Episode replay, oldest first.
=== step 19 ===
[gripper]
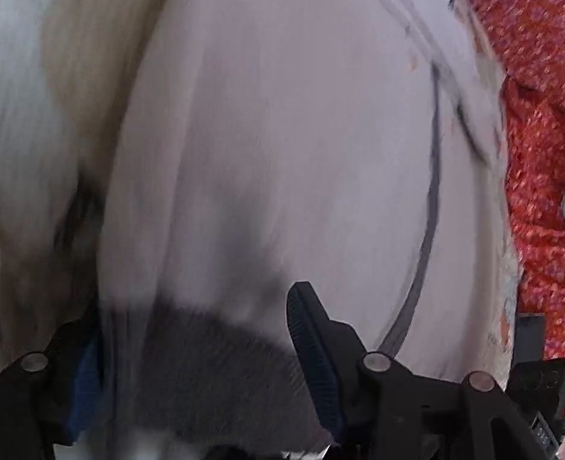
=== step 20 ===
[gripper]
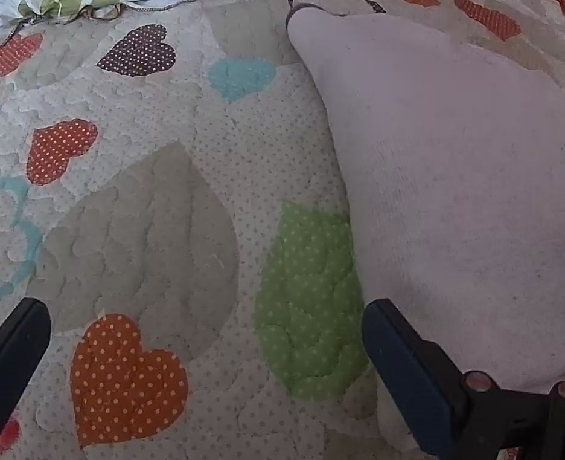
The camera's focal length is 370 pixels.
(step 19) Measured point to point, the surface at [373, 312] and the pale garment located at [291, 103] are 4.7 inches apart.
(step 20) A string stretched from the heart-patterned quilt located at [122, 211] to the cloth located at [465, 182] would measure 6.9 inches.
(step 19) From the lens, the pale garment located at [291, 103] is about 5.7 inches away.
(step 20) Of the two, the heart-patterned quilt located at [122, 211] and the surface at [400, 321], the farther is the heart-patterned quilt located at [122, 211].
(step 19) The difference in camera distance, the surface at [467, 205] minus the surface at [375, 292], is 5.8 inches.
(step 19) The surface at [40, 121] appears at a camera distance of 3.1 inches.
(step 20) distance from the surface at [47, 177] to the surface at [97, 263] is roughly 3.3 inches
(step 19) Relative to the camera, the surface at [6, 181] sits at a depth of 2.9 inches.
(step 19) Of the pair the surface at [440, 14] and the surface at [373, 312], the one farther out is the surface at [440, 14].
